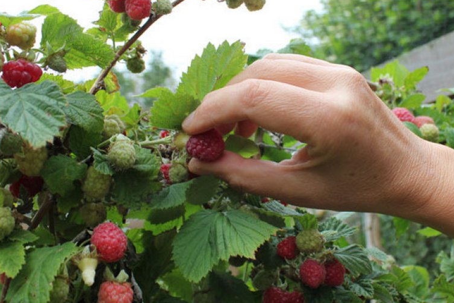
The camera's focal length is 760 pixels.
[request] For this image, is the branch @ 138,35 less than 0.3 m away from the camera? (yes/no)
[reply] No.
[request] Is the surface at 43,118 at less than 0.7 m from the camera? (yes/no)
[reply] Yes.
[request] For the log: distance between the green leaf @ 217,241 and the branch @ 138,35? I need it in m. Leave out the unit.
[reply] 0.14
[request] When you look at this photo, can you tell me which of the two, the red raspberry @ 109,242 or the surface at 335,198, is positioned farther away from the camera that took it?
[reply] surface at 335,198
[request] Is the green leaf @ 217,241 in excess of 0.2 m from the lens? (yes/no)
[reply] Yes.
